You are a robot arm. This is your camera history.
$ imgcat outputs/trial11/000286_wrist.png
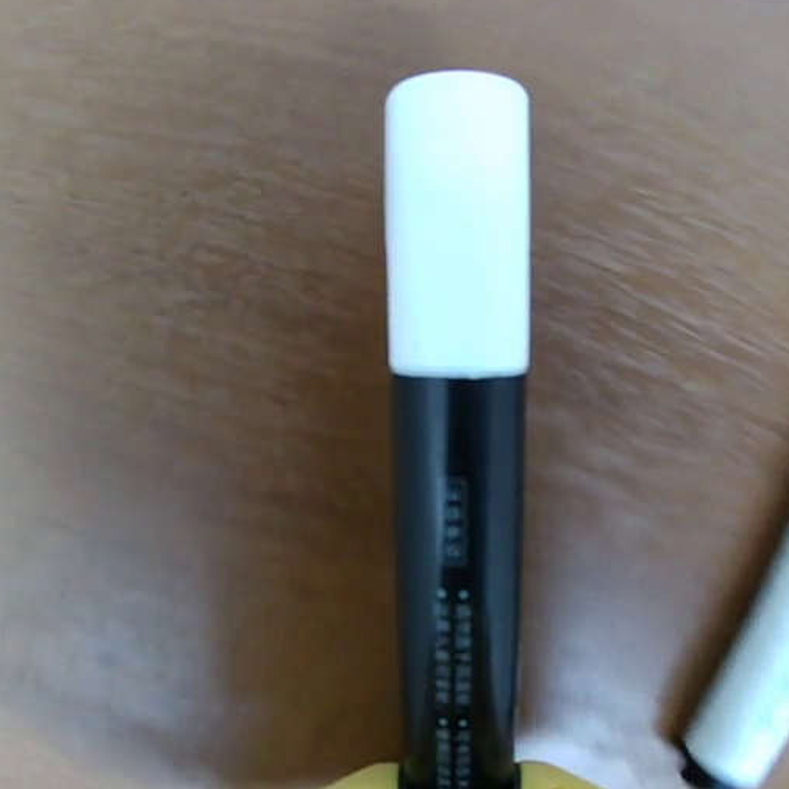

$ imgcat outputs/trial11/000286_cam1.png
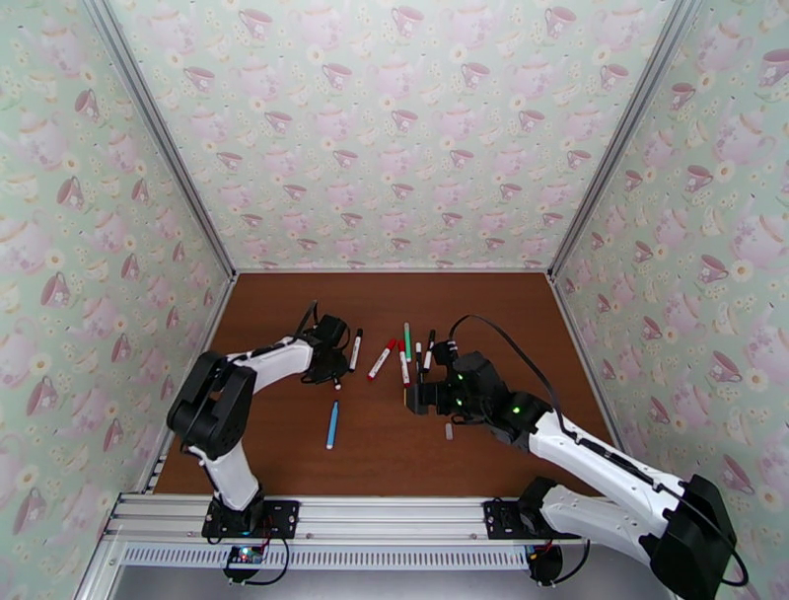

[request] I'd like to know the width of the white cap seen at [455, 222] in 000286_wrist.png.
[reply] 15 millimeters
